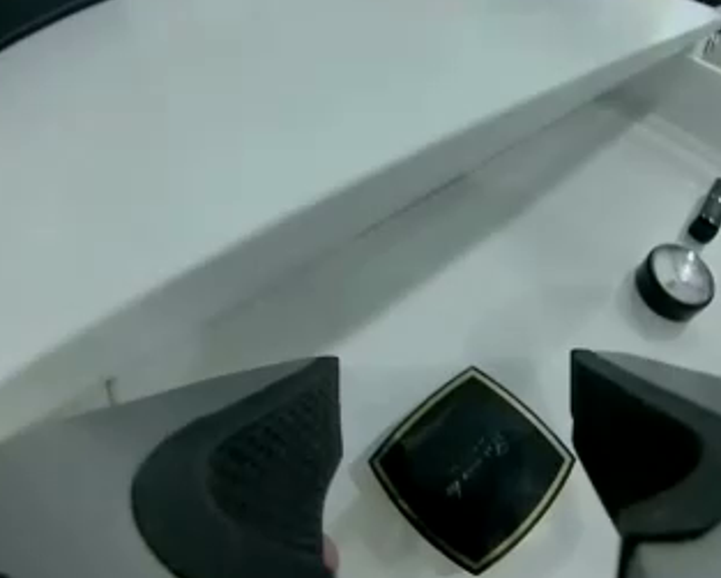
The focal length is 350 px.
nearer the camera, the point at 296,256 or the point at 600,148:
The point at 296,256.
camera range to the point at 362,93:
9.3 centimeters.
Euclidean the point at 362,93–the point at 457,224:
14.5 centimeters.
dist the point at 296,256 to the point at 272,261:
0.5 centimeters.
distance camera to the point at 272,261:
7.8 centimeters.
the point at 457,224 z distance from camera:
22.1 centimeters.
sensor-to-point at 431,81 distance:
9.4 centimeters.
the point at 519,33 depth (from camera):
11.3 centimeters.
